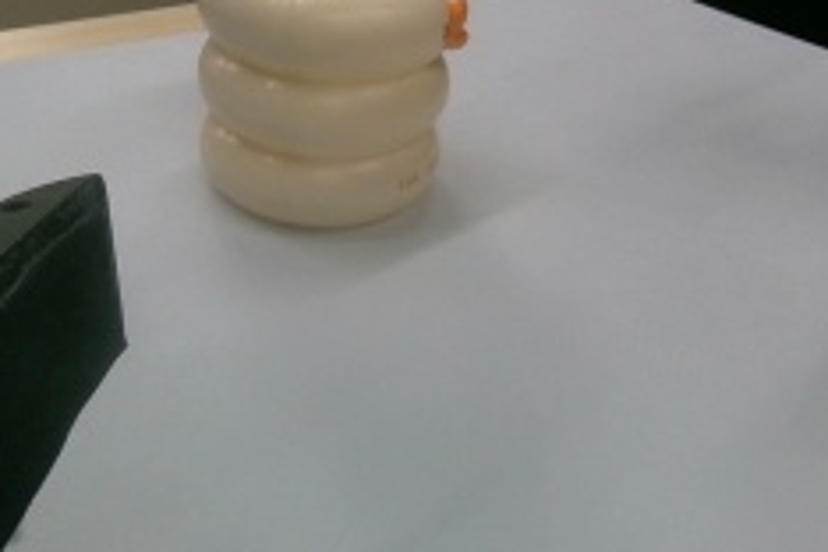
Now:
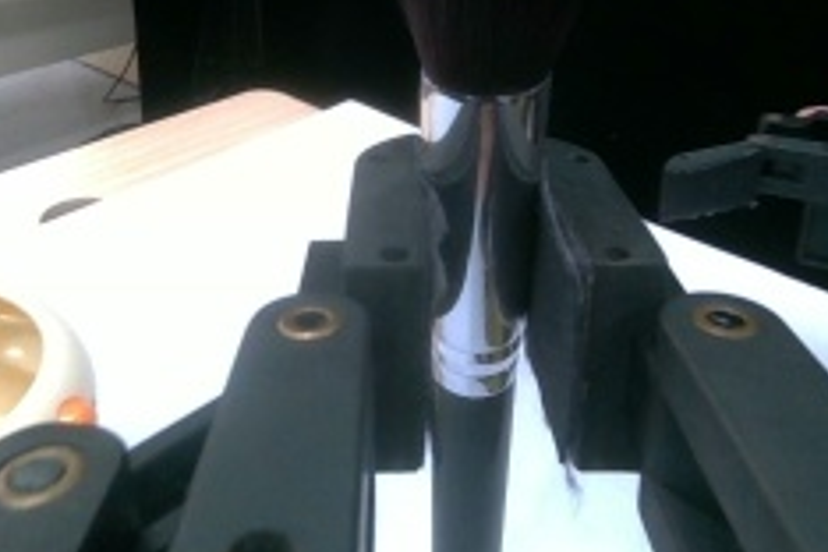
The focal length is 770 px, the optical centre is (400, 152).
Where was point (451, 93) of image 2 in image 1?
moved
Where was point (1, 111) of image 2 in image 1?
hidden
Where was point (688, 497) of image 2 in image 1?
on the gripper
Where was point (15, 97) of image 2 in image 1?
hidden
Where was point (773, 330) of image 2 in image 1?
on the gripper
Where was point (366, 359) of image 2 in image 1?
on the gripper
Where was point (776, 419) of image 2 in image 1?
on the gripper
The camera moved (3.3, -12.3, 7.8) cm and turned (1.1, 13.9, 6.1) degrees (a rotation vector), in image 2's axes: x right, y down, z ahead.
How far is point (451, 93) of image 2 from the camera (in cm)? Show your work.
Match in image 1: it moved, so can't triangulate
Depth by eye ~ 8.3 cm
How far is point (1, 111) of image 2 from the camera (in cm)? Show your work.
Match in image 1: hidden, so can't triangulate
Depth by eye ~ 186.8 cm
